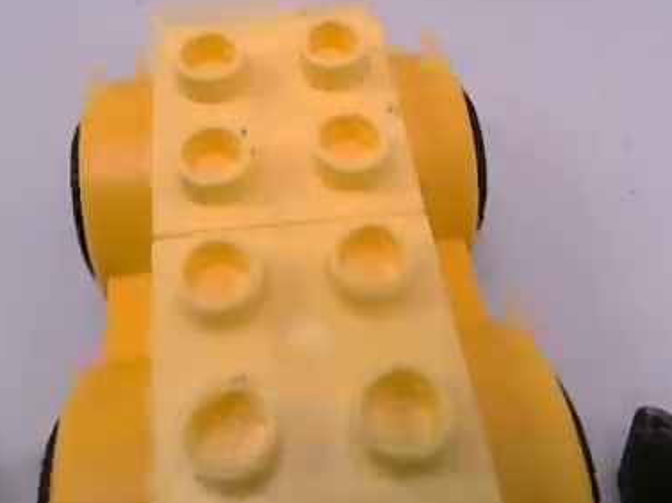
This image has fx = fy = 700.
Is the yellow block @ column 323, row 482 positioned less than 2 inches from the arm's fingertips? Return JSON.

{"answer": true}

